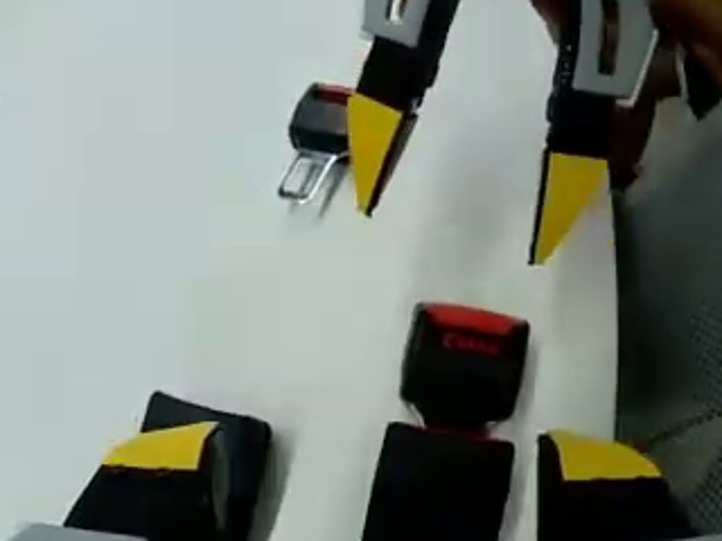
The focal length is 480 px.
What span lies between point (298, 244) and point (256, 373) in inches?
2.86

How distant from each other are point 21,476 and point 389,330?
0.709ft

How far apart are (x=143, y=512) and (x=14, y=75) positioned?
0.516 meters

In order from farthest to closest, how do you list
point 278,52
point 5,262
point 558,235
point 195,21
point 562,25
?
1. point 195,21
2. point 278,52
3. point 5,262
4. point 558,235
5. point 562,25

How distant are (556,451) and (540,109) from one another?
0.834 ft

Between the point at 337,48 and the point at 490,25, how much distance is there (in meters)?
0.128

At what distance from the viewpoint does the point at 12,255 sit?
0.264 metres

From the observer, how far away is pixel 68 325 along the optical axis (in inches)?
9.36

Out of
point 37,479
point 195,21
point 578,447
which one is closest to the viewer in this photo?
point 578,447

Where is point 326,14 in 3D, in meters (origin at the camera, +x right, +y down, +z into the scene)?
(-0.031, -0.217, 0.367)

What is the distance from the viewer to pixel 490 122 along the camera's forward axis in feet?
0.939

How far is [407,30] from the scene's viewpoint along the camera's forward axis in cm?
16.0

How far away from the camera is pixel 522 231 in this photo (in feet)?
0.807

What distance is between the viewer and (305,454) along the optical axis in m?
0.200

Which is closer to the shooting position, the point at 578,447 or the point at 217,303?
the point at 578,447

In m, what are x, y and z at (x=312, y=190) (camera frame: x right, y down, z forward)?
(-0.028, -0.045, 0.268)

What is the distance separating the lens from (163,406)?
0.182 meters

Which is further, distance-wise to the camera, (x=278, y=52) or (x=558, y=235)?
(x=278, y=52)

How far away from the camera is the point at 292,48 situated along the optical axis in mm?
343

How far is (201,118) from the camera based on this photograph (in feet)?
1.019

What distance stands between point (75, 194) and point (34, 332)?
102mm

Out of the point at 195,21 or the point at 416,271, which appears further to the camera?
the point at 195,21

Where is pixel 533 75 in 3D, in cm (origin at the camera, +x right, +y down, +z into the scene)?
(12.4, -13.7, 30.7)
